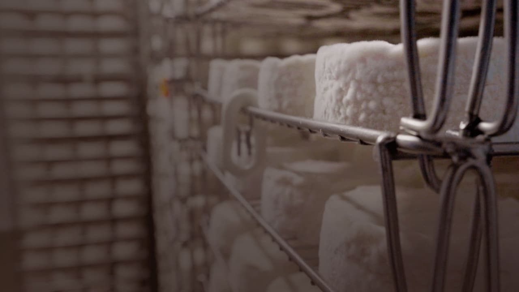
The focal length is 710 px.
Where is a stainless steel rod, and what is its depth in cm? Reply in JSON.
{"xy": [320, 125], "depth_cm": 84.3}
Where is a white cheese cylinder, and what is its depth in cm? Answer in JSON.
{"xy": [288, 85], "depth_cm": 110.9}
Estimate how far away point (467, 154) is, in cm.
64.4
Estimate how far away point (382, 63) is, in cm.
82.0
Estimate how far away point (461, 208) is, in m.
0.932
